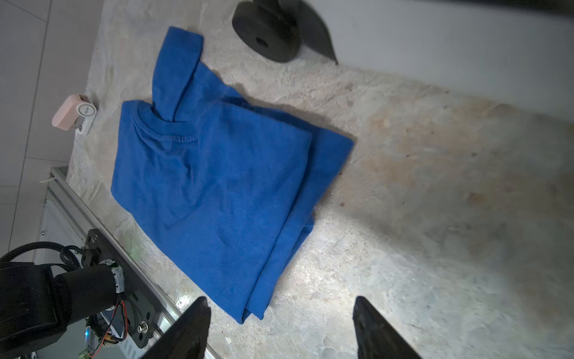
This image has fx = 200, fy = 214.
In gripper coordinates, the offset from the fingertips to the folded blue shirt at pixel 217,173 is 0.059 m left, 0.009 m up and 0.136 m forward.
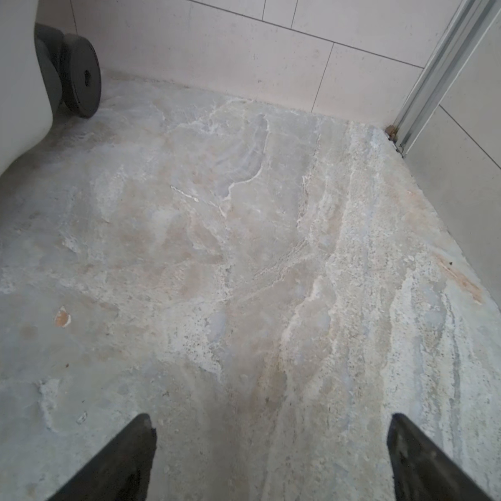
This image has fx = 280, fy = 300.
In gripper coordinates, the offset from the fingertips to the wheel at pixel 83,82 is 0.154 m left, 0.114 m up and 0.230 m forward.
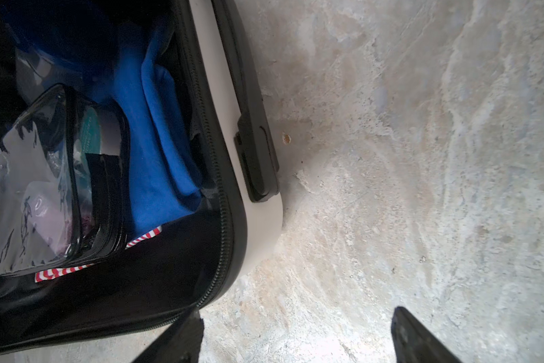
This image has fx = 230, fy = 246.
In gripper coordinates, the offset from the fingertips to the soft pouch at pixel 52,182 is 0.204 m left, 0.006 m up and 0.119 m forward.
